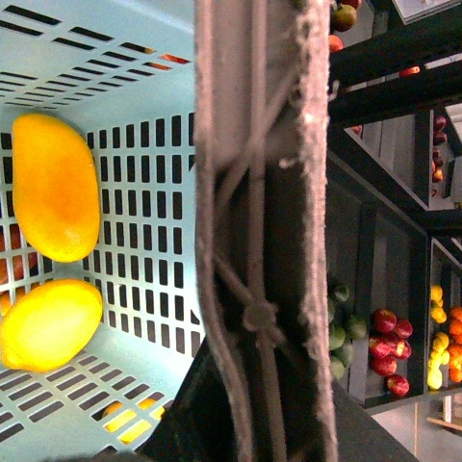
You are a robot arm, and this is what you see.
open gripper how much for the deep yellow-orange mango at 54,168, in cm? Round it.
roughly 6 centimetres
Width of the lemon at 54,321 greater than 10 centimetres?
no
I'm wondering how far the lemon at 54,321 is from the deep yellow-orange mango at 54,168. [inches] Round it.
5 inches
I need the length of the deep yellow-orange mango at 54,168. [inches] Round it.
Roughly 4 inches.
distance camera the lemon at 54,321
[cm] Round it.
29 centimetres, roughly.
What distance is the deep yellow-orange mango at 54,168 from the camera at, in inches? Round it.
Its depth is about 11 inches.
